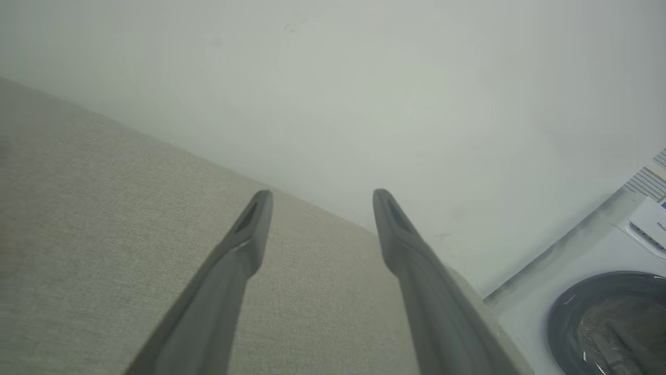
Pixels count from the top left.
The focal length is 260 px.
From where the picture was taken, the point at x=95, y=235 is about 22.2 centimeters away.
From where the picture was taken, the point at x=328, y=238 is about 43.8 centimeters away.
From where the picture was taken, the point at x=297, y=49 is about 52.6 centimeters away.
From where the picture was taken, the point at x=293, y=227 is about 40.6 centimeters away.
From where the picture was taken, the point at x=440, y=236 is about 86.9 centimeters away.
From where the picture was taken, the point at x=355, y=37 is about 53.6 centimeters away.
